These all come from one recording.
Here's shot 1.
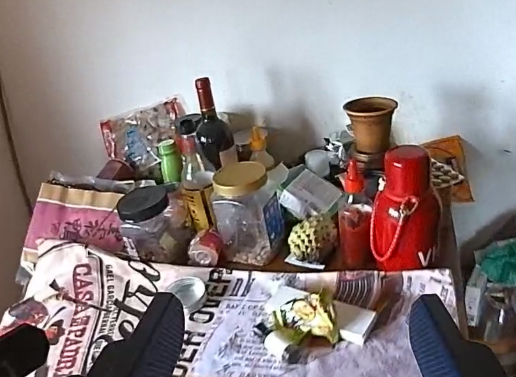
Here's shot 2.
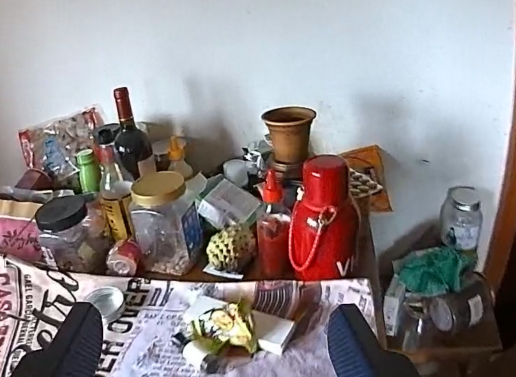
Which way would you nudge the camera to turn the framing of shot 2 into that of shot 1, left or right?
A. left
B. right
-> A. left
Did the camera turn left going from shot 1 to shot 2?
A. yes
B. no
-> B. no
